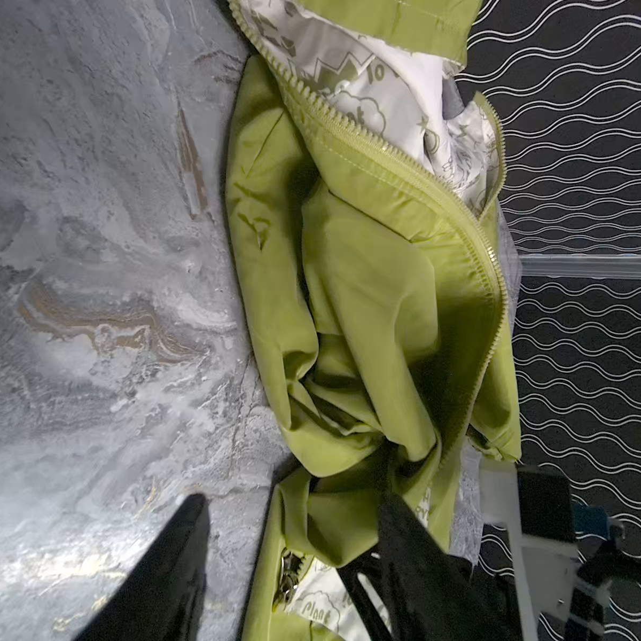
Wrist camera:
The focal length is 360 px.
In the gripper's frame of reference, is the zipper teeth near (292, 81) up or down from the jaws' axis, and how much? 9.9 centimeters up
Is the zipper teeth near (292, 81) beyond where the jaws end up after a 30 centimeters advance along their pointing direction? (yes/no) no
